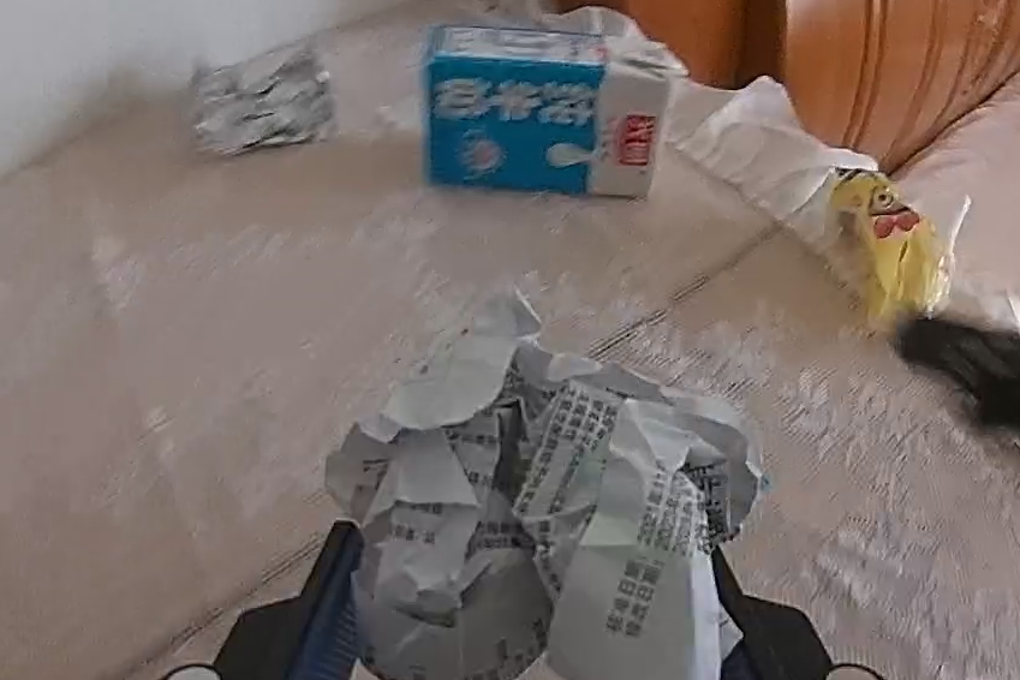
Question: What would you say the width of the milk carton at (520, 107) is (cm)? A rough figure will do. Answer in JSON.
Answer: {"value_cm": 10}

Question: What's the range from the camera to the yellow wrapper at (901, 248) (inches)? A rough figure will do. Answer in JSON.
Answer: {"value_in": 11}

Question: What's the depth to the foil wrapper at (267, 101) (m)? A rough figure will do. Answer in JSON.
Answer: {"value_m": 0.37}

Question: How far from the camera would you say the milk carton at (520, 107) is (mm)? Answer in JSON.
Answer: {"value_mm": 300}

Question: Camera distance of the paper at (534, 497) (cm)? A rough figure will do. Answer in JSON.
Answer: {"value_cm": 9}

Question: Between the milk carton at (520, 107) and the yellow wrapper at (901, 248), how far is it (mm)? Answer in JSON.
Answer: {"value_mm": 176}

